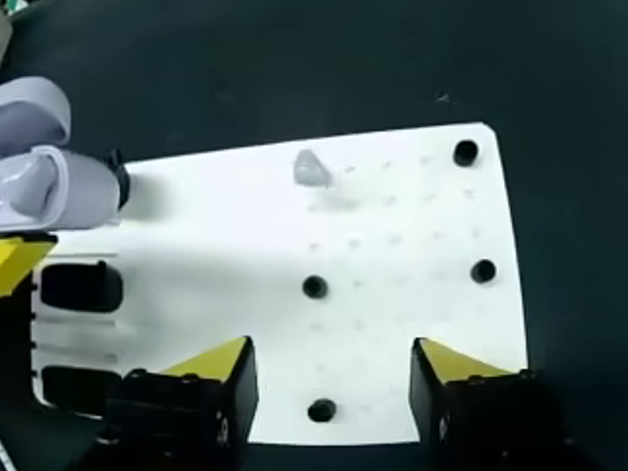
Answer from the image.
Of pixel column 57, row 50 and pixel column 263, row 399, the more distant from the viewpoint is pixel column 57, row 50.
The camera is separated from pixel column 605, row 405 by 16.8 centimeters.
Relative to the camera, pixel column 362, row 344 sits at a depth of 19.3 centimeters.
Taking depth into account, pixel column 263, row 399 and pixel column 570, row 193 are 19.5 centimeters apart.
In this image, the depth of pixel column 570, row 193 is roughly 19.5 centimeters.
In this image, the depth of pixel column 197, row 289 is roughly 21.5 centimeters.
